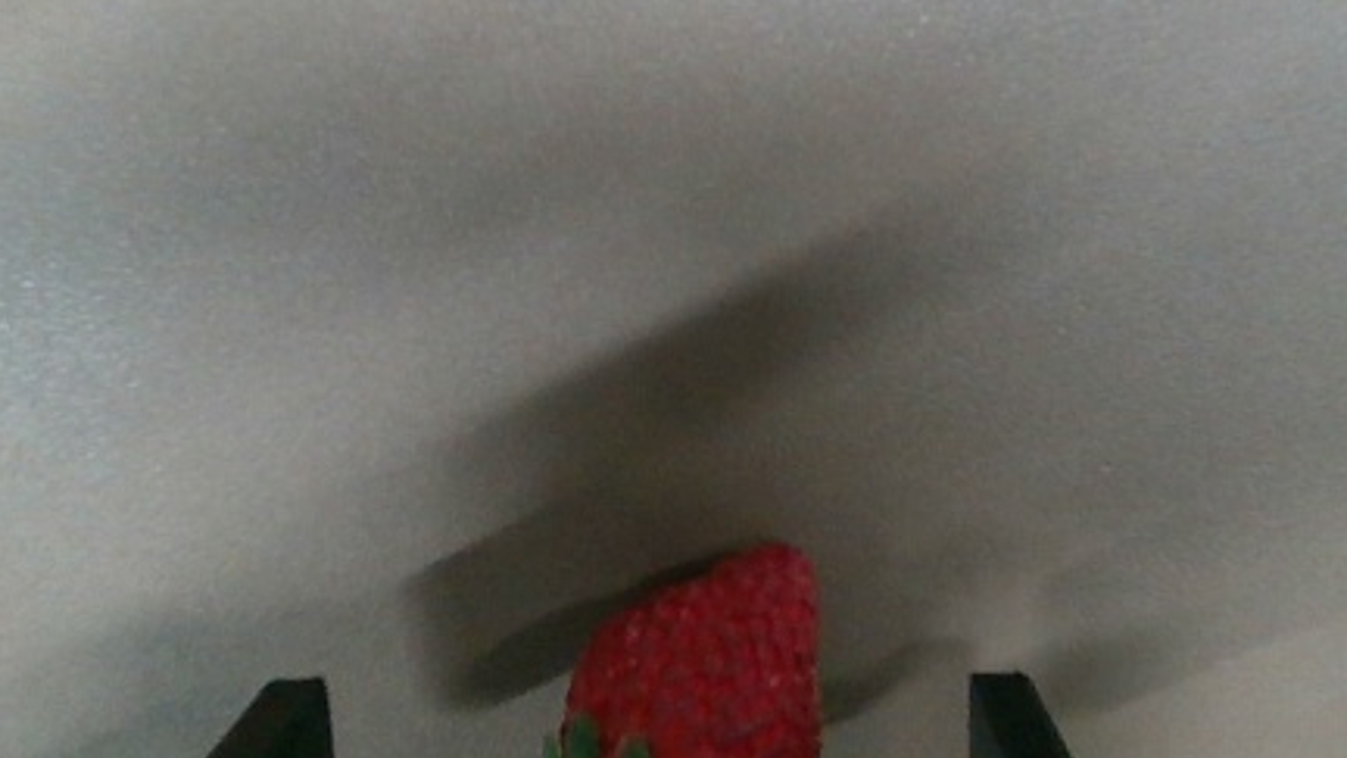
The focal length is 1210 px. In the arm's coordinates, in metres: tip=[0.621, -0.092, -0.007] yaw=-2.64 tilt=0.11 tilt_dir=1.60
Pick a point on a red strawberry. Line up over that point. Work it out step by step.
Red strawberry: pixel (684, 747)
Where the gripper would land: (651, 706)
Gap right in the picture ≈ 0.007 m
Gap up in the picture ≈ 0.010 m (measured in the arm's xy plane; from this camera angle, the point appears below the landing spot)
Picture right, in the arm's axes = (cos(yaw), sin(yaw)) = (cos(-2.64), sin(-2.64)) = (-0.877, -0.481)
Picture up, in the arm's axes = (-sin(yaw), cos(yaw)) = (0.481, -0.877)
Move = gap right × picture right + gap up × picture up = 0.007 × (-0.877, -0.481) + 0.010 × (0.481, -0.877) = (-0.001, -0.012) m
Goal = tip + move = (0.621, -0.092) + (-0.001, -0.012) = (0.620, -0.104) m
Length of the move = √((-0.001)² + (-0.012)²) = 0.012 m
Already lined up (within 0.02 m)? 0.012 < 0.02, so yes
